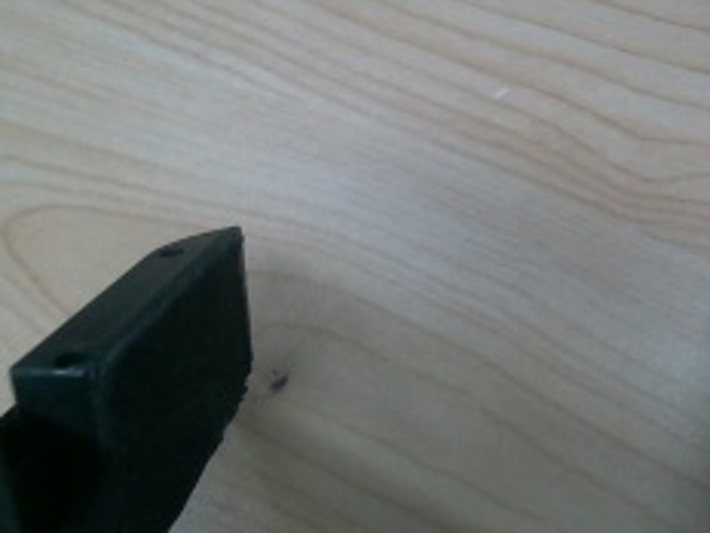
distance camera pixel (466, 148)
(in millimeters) approximately 120mm
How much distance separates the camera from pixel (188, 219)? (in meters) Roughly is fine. approximately 0.12m
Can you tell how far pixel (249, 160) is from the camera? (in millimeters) approximately 127mm
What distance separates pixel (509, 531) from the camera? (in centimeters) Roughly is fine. approximately 9cm
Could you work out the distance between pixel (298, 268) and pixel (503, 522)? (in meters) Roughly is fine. approximately 0.05m
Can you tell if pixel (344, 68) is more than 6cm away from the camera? yes
